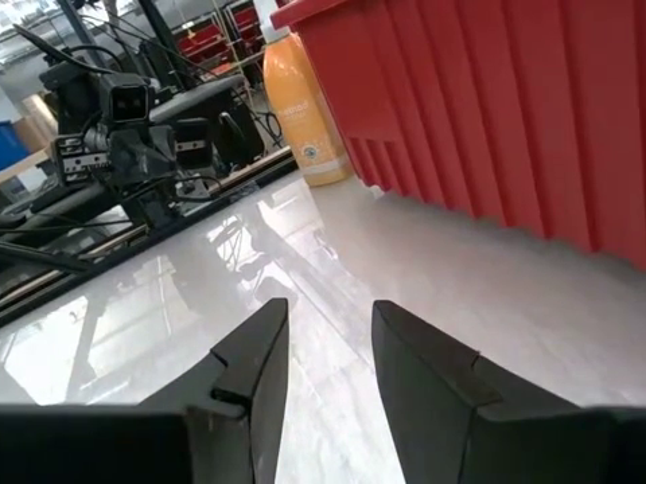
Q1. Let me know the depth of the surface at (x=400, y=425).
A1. about 8.6 cm

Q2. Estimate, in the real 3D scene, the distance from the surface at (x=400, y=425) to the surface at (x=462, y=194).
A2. about 29.9 cm

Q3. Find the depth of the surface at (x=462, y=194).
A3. about 36.0 cm

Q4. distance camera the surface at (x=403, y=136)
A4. about 38.3 cm

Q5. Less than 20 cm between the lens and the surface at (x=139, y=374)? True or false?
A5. false

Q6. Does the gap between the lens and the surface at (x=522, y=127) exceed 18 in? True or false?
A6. false

